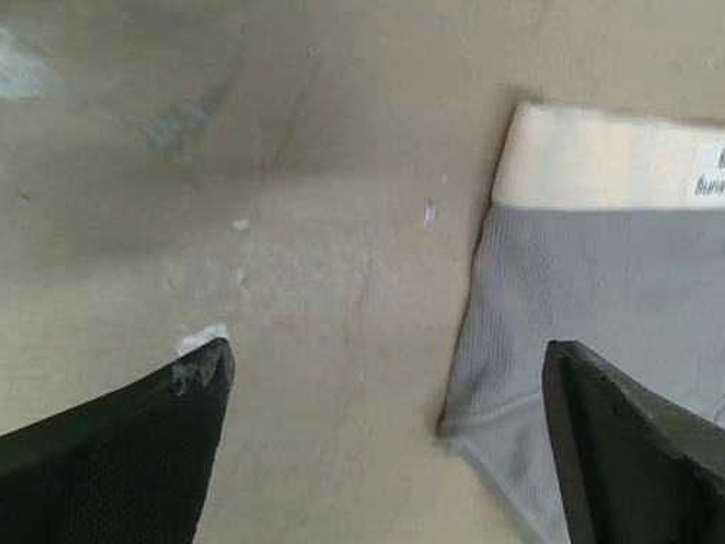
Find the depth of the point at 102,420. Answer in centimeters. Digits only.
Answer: 9.9
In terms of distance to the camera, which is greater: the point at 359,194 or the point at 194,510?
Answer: point at 359,194
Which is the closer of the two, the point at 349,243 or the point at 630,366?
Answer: point at 349,243
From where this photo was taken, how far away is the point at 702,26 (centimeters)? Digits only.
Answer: 22.9
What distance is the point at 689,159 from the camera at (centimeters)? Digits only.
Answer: 25.3
